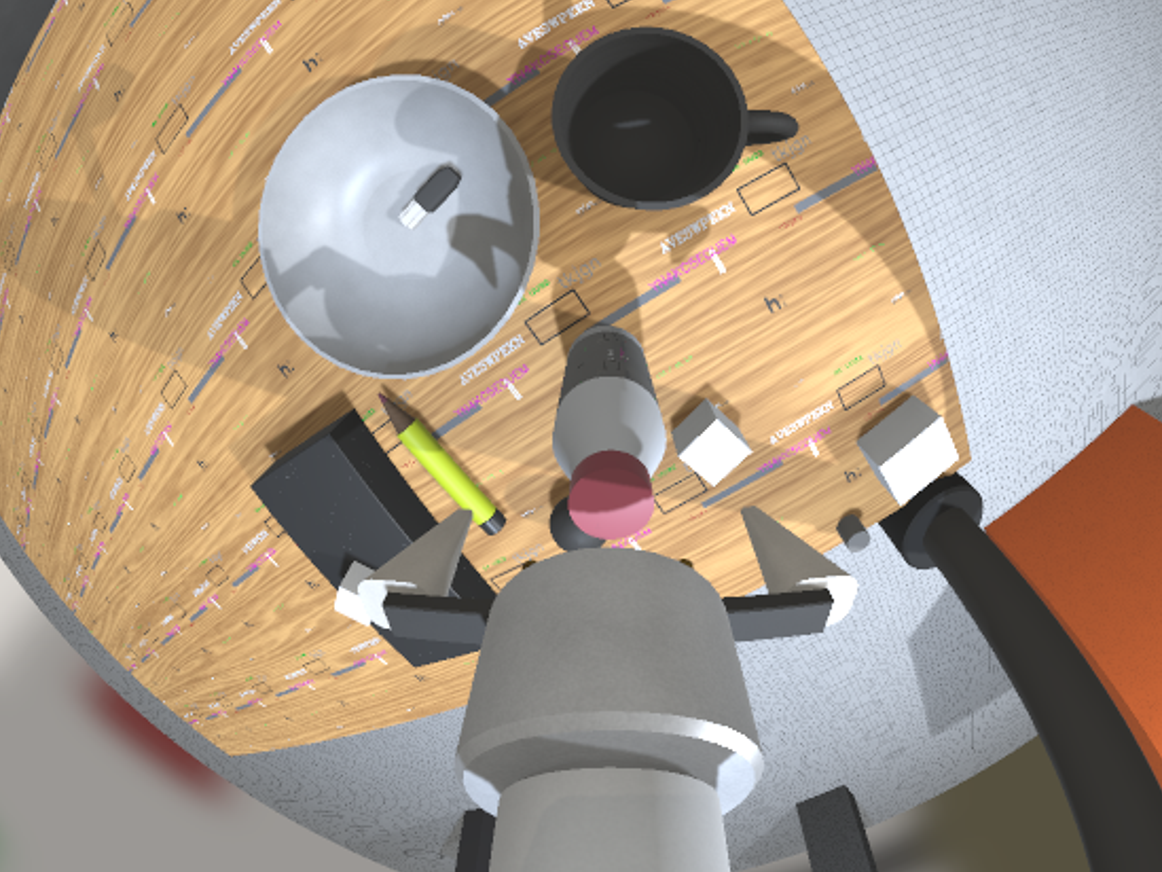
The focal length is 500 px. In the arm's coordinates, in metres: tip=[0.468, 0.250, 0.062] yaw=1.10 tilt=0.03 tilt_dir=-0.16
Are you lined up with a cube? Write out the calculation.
Cube: at (710, 443)
Spot straight below the gripper: (607, 504)
Offset right in the image ≈ 0.064 m
Offset up in the image ≈ -0.042 m (measured in the arm's xy plane; from this camera angle, the point appears above the landing spot)
Image right, in the arm's axes = (cos(yaw), sin(yaw)) = (cos(1.10), sin(1.10)) = (0.454, 0.891)
Image up, in the arm's axes = (-sin(yaw), cos(yaw)) = (-0.891, 0.454)
Move = offset right × image right + offset up × image up = 0.064 × (0.454, 0.891) + (-0.042) × (-0.891, 0.454) = (0.066, 0.038) m
Target = tip + move = (0.468, 0.250) + (0.066, 0.038) = (0.534, 0.288) m
Distance to move = √(0.066² + 0.038²) = 0.076 m
Lined up (within 0.02 m)? 0.076 ≥ 0.02, so no
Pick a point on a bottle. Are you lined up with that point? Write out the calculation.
Bottle: at (608, 432)
Spot straight below the gripper: (607, 504)
Offset right in the image ≈ 0.001 m
Offset up in the image ≈ 0.015 m
Image right, in the arm's axes = (cos(yaw), sin(yaw)) = (cos(1.10), sin(1.10)) = (0.454, 0.891)
Image up, in the arm's axes = (-sin(yaw), cos(yaw)) = (-0.891, 0.454)
Move = offset right × image right + offset up × image up = 0.001 × (0.454, 0.891) + 0.015 × (-0.891, 0.454) = (-0.013, 0.008) m
Target = tip + move = (0.468, 0.250) + (-0.013, 0.008) = (0.455, 0.258) m
Distance to move = √((-0.013)² + 0.008²) = 0.015 m
Lined up (within 0.02 m)? 0.015 < 0.02, so yes
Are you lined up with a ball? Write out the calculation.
Ball: at (568, 530)
Spot straight below the gripper: (607, 504)
Offset right in the image ≈ -0.025 m
Offset up in the image ≈ -0.100 m
Image right, in the arm's axes = (cos(yaw), sin(yaw)) = (cos(1.10), sin(1.10)) = (0.454, 0.891)
Image up, in the arm's axes = (-sin(yaw), cos(yaw)) = (-0.891, 0.454)
Move = offset right × image right + offset up × image up = -0.025 × (0.454, 0.891) + (-0.100) × (-0.891, 0.454) = (0.078, -0.068) m
Target = tip + move = (0.468, 0.250) + (0.078, -0.068) = (0.546, 0.182) m
Distance to move = √(0.078² + (-0.068)²) = 0.103 m
Lined up (within 0.02 m)? 0.103 ≥ 0.02, so no
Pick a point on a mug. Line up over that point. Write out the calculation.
Mug: at (655, 119)
Spot straight below the gripper: (607, 504)
Offset right in the image ≈ 0.031 m
Offset up in the image ≈ 0.149 m
Image right, in the arm's axes = (cos(yaw), sin(yaw)) = (cos(1.10), sin(1.10)) = (0.454, 0.891)
Image up, in the arm's axes = (-sin(yaw), cos(yaw)) = (-0.891, 0.454)
Move = offset right × image right + offset up × image up = 0.031 × (0.454, 0.891) + 0.149 × (-0.891, 0.454) = (-0.119, 0.095) m
Target = tip + move = (0.468, 0.250) + (-0.119, 0.095) = (0.349, 0.345) m
Distance to move = √((-0.119)² + 0.095²) = 0.152 m
Lined up to begin with (within 0.02 m)? 0.152 ≥ 0.02, so no
